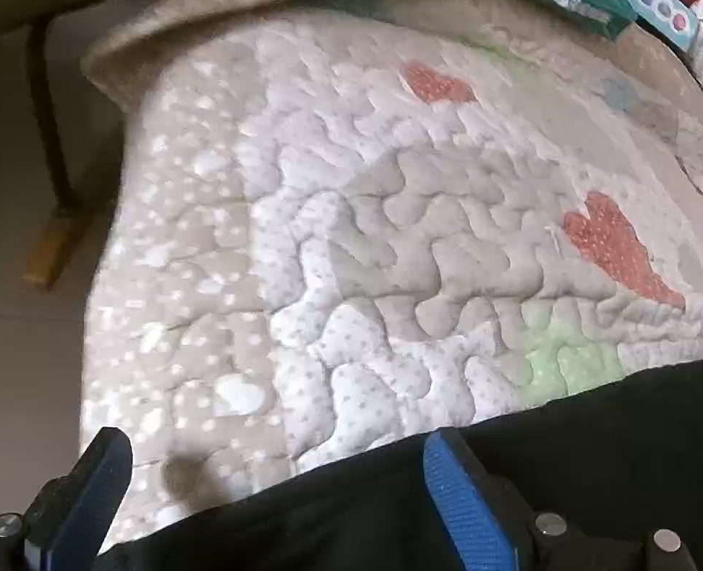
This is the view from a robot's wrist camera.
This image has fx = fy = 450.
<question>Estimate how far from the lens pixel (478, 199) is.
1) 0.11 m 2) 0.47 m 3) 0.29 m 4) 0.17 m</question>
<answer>4</answer>
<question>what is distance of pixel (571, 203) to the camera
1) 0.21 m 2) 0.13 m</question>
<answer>1</answer>
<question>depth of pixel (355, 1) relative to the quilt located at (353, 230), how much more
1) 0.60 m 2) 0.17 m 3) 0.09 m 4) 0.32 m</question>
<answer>3</answer>
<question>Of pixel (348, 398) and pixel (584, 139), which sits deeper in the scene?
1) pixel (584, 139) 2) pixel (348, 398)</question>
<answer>1</answer>
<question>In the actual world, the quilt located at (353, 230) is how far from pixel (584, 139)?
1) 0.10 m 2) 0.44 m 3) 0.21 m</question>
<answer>3</answer>
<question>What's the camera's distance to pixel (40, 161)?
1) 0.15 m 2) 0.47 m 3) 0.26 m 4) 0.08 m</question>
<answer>2</answer>
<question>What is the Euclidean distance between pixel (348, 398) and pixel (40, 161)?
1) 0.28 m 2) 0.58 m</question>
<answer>2</answer>
